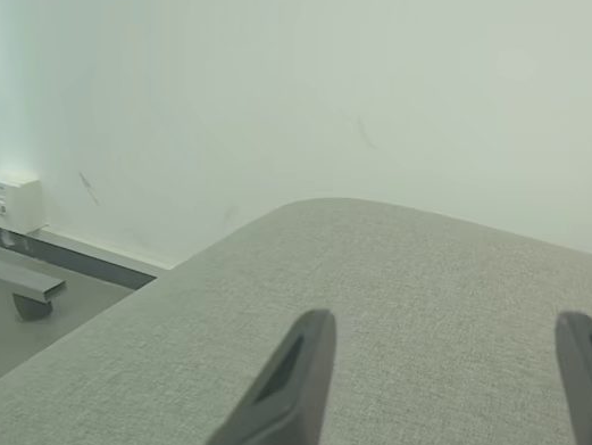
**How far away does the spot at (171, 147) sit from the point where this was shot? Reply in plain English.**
The depth of the spot at (171, 147) is 0.88m.

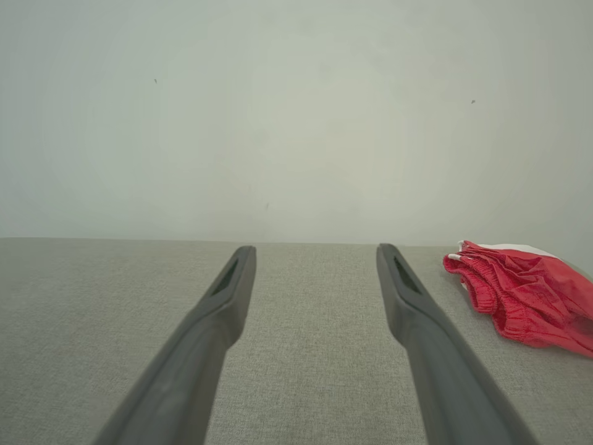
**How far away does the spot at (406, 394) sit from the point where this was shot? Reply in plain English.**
The depth of the spot at (406, 394) is 0.22m.

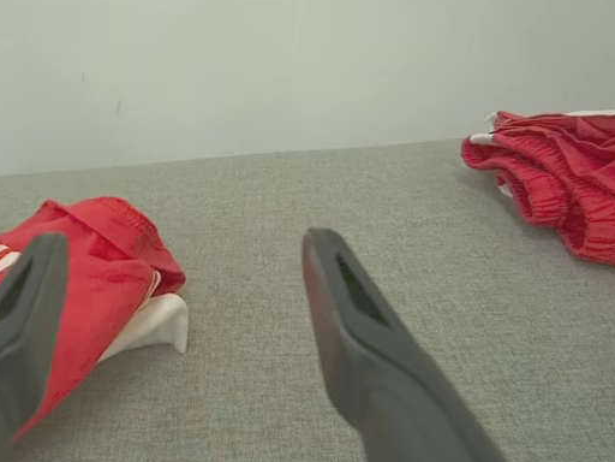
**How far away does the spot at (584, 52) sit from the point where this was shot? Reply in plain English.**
The depth of the spot at (584, 52) is 0.64m.

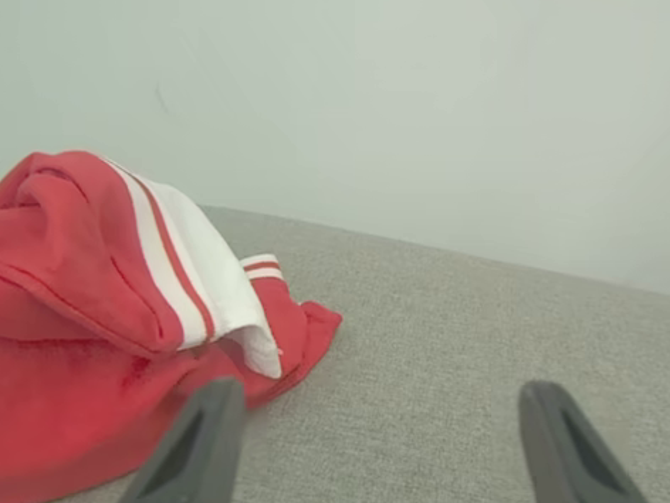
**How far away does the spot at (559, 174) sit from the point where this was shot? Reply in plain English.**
The depth of the spot at (559, 174) is 0.61m.

